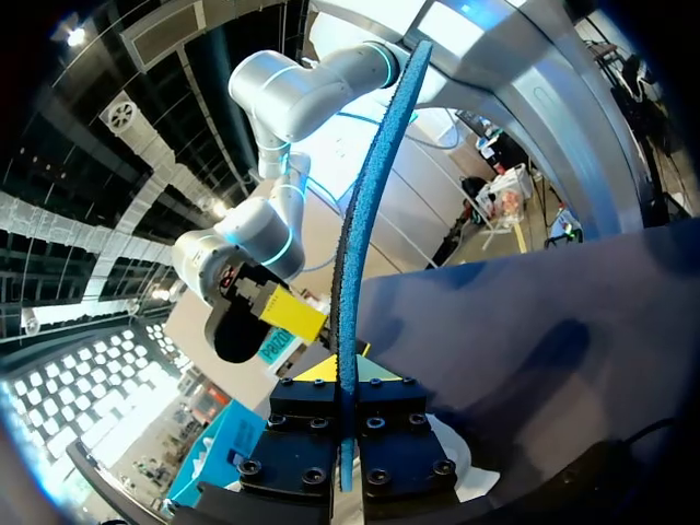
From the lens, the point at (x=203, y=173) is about 4.54 m away.
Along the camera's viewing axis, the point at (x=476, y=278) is 0.36 m out.
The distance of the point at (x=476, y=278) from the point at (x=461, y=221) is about 2.40 m.
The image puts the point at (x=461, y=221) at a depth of 2.42 m.
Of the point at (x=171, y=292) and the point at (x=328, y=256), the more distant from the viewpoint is the point at (x=171, y=292).
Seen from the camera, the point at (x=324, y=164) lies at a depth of 1.78 m.
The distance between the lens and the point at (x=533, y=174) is 1.59 m.
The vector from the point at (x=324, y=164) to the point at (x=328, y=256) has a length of 0.83 m.
